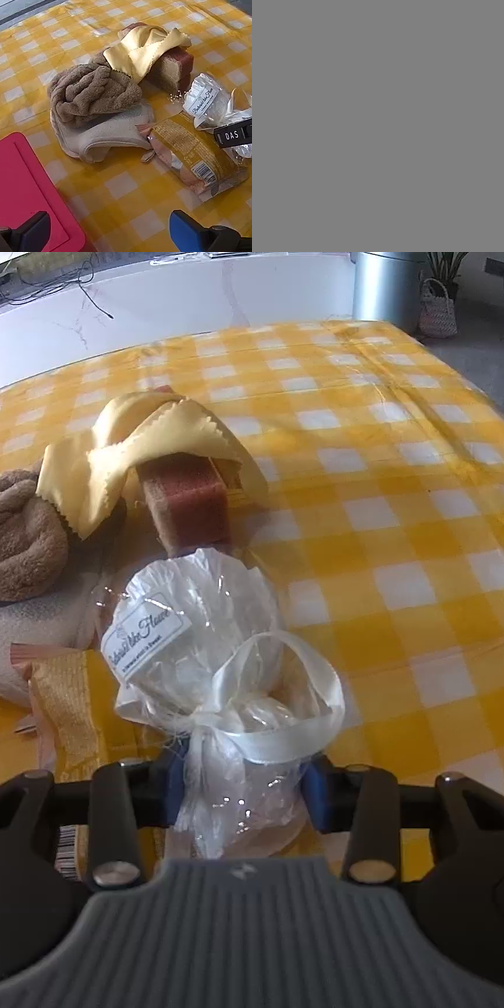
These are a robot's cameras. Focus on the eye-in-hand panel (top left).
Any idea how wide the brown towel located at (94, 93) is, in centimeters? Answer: 10.4 cm
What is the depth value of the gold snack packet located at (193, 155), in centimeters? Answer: 28.0 cm
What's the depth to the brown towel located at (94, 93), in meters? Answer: 0.312 m
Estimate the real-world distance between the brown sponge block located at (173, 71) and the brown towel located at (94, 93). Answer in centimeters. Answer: 10.5 cm
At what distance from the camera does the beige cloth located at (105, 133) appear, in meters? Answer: 0.307 m
